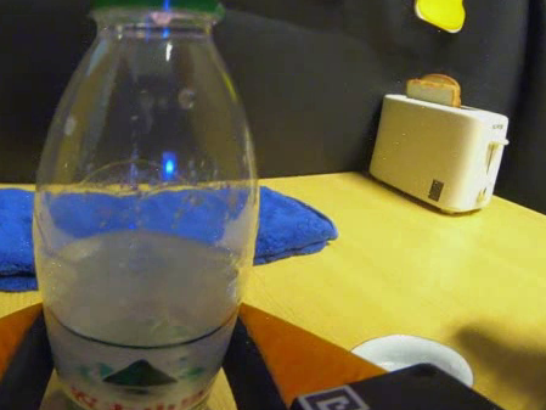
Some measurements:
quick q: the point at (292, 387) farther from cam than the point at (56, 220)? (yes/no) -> yes
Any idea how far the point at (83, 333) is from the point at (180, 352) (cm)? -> My estimate is 2.8 cm.
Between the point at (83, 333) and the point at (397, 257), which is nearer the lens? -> the point at (83, 333)
